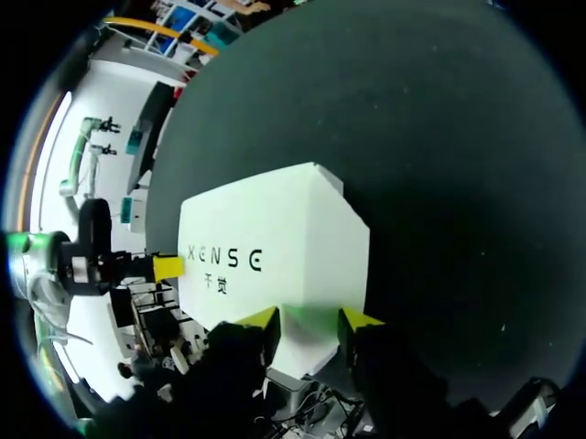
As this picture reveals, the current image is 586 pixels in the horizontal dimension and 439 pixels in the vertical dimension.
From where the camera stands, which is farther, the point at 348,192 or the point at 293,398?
the point at 293,398

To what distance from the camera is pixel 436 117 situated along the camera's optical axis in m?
0.102

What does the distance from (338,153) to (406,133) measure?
0.059 metres

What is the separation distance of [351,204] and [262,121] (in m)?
0.154

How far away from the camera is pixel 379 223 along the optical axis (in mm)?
129

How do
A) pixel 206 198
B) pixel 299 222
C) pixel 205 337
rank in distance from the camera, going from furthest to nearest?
pixel 205 337 → pixel 206 198 → pixel 299 222

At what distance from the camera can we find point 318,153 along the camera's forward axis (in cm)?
15.6

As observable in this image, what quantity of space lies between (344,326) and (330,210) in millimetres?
66

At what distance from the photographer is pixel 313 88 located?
0.529ft

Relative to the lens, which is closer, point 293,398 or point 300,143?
point 300,143

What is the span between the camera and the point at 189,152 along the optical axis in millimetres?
310

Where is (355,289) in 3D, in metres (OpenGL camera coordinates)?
(0.032, -0.036, -0.119)

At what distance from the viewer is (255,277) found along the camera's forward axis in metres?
0.123

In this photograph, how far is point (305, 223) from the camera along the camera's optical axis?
0.105 meters

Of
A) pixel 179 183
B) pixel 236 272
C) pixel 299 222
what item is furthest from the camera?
pixel 179 183

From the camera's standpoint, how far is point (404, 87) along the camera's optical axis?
0.372 feet

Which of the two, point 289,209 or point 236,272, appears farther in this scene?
point 236,272

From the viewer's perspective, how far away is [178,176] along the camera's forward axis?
331mm

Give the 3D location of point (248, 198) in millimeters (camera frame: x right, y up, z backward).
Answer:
(-41, 25, -130)

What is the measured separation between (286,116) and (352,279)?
0.175 m

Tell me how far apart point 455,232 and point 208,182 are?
0.298m

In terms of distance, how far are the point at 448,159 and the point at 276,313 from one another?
152 mm

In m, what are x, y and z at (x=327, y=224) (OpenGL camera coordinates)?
(0.012, 0.006, -0.110)
